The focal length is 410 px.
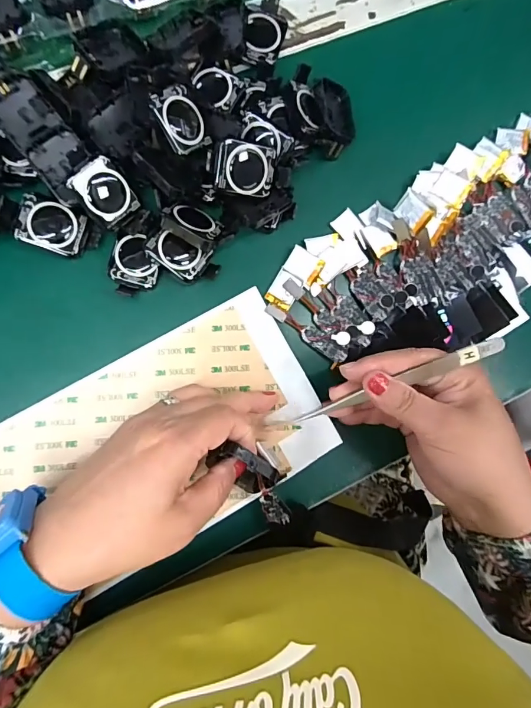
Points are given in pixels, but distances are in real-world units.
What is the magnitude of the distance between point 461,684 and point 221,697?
10.0 centimetres

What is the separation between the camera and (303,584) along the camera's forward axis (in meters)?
0.20

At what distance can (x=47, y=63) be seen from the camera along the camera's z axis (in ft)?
0.90

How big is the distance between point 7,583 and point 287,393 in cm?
18.0

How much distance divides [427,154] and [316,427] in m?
0.22

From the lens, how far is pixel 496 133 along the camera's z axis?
318 mm

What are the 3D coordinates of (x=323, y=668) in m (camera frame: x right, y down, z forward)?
(0.025, 0.133, 0.175)

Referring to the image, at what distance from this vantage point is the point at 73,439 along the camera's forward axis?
0.870 feet

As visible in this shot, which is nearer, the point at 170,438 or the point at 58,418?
the point at 170,438

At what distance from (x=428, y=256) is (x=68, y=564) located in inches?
11.32

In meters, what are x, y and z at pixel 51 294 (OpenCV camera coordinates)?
(-0.140, -0.039, 0.270)

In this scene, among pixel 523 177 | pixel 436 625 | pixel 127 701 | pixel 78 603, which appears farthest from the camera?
pixel 523 177

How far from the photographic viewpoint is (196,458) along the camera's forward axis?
21.6cm

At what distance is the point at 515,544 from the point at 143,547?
20.4 centimetres

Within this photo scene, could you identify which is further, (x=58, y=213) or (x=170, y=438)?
(x=58, y=213)

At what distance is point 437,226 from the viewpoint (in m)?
0.29

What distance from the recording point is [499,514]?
0.747ft

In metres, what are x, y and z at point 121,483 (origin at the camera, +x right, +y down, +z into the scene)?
(-0.069, 0.062, 0.198)

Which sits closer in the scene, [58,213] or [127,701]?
[127,701]

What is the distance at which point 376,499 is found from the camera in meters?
0.41

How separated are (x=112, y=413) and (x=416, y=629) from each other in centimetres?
20.8

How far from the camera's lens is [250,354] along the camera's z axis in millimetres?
286

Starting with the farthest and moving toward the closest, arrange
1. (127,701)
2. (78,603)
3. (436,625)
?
(78,603)
(436,625)
(127,701)
